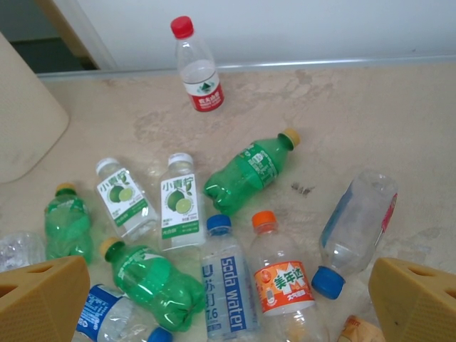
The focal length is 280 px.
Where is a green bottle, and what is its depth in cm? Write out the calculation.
Position in the image: (260, 163)
Endpoints: (213, 202), (297, 132)
Size in the image = √((297 - 213)² + (202 - 132)²) = 109 px
Physical size ≈ 16.0 cm
Distance = focal length × physical size / size in the image = 280 × 16.0 / 109 = 41.1 cm
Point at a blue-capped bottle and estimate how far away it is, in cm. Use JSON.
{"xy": [231, 318], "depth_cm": 28.2}
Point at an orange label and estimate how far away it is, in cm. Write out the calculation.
Position in the image: (282, 284)
Endpoints: (257, 291), (306, 279)
Size in the image = √((306 - 257)² + (291 - 279)²) = 50 px
Physical size ≈ 5.4 cm
Distance = focal length × physical size / size in the image = 280 × 5.4 / 50 = 30.2 cm
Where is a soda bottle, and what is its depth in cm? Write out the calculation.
Position in the image: (293, 320)
Endpoints: (256, 289), (305, 273)
Size in the image = √((305 - 256)² + (289 - 273)²) = 52 px
Physical size ≈ 5.5 cm
Distance = focal length × physical size / size in the image = 280 × 5.5 / 52 = 29.6 cm
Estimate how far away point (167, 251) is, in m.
0.364
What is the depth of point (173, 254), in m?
0.367
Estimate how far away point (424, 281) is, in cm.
7.3
